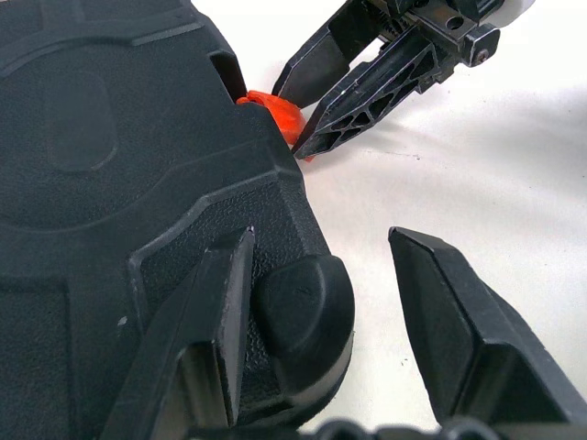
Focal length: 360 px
Query: Which one is more distant from the lens: the spot at pixel (414, 126) or the spot at pixel (203, 149)?
Result: spot at pixel (414, 126)
Query: What is the direct line distance between the spot at pixel (410, 339) and the spot at pixel (203, 149), in centimetres? Digits only.
Result: 8.8
Query: Compare the depth of the spot at pixel (410, 339) and the spot at pixel (293, 171). Which is farther?
Result: spot at pixel (293, 171)
Query: Measure the spot at pixel (428, 308) to the spot at pixel (293, 171), straight line. In centimetres, please. Digits only.
Result: 6.3
Query: From where the camera stands, is the spot at pixel (428, 308) or the spot at pixel (49, 53) closer?
Result: spot at pixel (428, 308)
Query: How far does the spot at pixel (13, 410) lie from the point of view of this shot, in centimetres? Digits only.
Result: 8.2
Query: how far is it the spot at pixel (414, 126) to the spot at pixel (13, 410)
In centimetres, please. Digits only.
Result: 21.1
